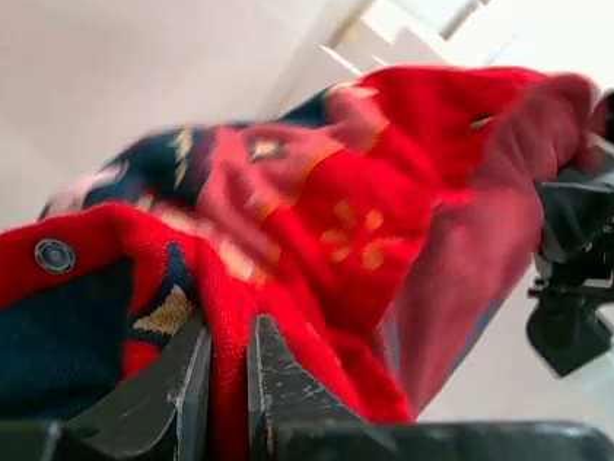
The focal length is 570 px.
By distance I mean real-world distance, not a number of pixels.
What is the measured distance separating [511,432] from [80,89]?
59.9 centimetres

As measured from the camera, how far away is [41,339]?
13.7 centimetres

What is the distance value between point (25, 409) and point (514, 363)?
86.6cm

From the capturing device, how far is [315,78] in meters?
0.984

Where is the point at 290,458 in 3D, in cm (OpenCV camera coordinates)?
(-0.1, 1.3, 3.2)

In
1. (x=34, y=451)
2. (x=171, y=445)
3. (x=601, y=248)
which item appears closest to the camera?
(x=34, y=451)

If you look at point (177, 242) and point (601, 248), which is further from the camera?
point (601, 248)

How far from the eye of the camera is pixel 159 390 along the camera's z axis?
3.47 inches

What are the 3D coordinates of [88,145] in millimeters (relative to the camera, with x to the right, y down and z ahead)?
(-249, -97, 636)

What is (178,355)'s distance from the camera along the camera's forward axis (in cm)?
10.6

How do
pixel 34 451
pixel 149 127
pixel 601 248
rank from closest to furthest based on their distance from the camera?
pixel 34 451, pixel 601 248, pixel 149 127

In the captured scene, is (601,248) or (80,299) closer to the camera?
(80,299)

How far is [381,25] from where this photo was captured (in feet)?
3.363

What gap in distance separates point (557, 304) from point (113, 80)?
489mm

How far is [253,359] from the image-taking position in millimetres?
106

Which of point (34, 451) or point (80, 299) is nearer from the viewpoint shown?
point (34, 451)

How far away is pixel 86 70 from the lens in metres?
0.551

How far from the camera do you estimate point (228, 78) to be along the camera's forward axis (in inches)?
31.00

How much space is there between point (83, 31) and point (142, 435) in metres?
0.532

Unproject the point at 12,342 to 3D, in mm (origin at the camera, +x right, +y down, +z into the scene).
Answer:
(-73, 27, 134)

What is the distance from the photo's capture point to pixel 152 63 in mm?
632

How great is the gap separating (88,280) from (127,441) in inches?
3.40

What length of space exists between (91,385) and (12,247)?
39mm
